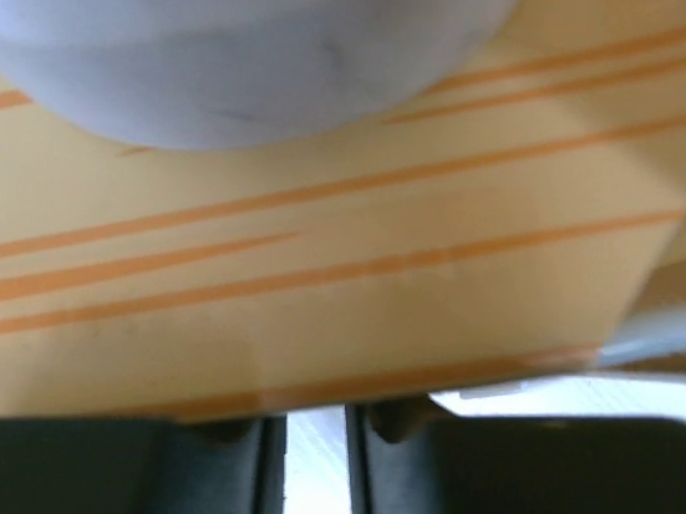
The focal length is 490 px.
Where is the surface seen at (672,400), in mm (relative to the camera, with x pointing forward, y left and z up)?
(191, -127, -55)

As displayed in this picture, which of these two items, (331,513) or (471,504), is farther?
(331,513)

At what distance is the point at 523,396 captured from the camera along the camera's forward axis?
19.3 centimetres

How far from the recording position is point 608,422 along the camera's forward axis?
0.04 meters

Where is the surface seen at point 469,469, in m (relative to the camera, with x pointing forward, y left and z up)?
(0.033, -0.009, -0.014)

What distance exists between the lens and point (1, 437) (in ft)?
0.11

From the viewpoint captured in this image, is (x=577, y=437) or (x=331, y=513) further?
(x=331, y=513)

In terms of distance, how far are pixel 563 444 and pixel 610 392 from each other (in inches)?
7.32

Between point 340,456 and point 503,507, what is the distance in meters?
0.17

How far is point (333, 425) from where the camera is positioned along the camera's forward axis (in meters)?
0.19

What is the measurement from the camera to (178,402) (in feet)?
0.25

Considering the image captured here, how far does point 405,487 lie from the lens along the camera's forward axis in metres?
0.05

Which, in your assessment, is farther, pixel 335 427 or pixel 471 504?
pixel 335 427

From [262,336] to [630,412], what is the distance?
173 millimetres

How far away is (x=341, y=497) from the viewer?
0.19 meters

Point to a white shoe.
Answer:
(239, 50)

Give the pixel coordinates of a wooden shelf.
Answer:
[301,286]

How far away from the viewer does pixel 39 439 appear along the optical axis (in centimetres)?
3.3
